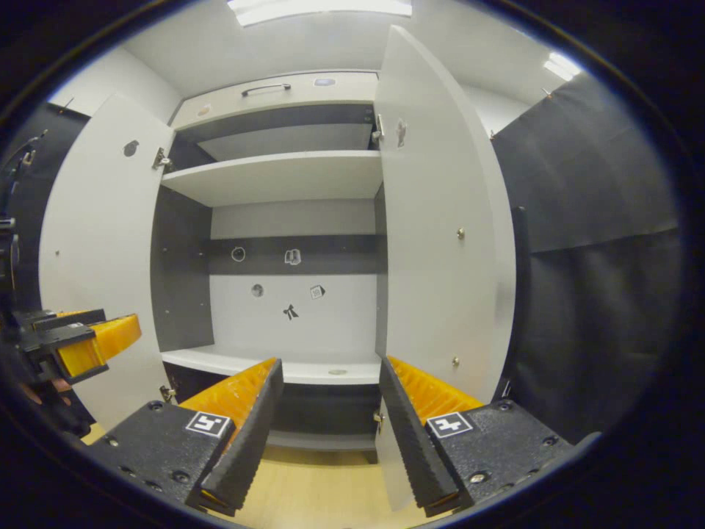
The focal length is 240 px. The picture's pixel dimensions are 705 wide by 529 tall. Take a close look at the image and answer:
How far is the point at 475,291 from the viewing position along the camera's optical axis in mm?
130

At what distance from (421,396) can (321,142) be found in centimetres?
64.0

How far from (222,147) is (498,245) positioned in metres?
0.677

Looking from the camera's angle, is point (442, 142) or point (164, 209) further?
point (164, 209)

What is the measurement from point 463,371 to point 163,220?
0.608 m

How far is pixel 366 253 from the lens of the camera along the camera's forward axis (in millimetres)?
634

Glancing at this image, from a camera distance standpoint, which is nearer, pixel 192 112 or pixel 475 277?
pixel 475 277

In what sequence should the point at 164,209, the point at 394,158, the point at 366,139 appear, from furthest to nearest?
the point at 366,139 > the point at 164,209 > the point at 394,158

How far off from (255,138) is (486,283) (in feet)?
2.019

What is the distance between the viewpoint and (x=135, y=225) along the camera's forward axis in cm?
31.2

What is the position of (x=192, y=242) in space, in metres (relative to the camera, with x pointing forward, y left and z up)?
(0.530, 0.434, 0.071)

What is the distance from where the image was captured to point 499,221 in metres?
0.110

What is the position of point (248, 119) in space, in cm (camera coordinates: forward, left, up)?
(39.4, 22.1, 37.4)

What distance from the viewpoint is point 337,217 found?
2.073 feet

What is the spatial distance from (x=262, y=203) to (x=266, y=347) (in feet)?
1.613

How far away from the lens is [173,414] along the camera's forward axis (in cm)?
5.4

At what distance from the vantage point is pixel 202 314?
571mm

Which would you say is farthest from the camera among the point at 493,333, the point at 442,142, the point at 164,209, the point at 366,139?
the point at 366,139

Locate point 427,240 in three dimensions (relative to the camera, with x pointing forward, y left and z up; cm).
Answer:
(21.1, -7.0, 2.5)

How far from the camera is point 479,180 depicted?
11.7cm

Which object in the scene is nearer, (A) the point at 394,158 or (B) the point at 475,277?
(B) the point at 475,277

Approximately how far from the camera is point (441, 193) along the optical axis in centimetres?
17.1

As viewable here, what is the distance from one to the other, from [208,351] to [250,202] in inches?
19.12
